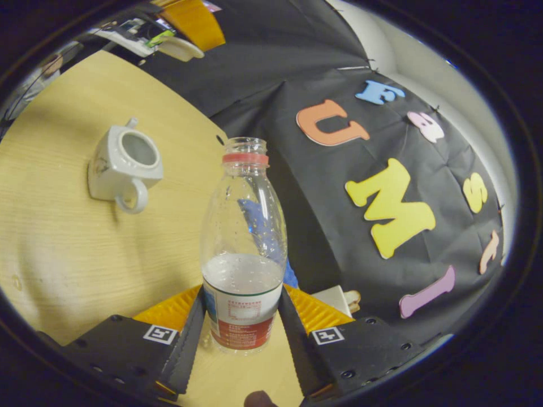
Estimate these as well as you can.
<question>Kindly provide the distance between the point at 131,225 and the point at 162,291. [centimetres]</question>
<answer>~8cm</answer>
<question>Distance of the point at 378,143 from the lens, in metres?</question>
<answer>~0.74m</answer>
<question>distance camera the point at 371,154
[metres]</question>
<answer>~0.74m</answer>
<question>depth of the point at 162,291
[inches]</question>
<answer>~5in</answer>
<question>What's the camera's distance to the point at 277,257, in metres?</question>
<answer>~0.11m</answer>
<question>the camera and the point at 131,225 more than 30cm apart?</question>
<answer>no</answer>
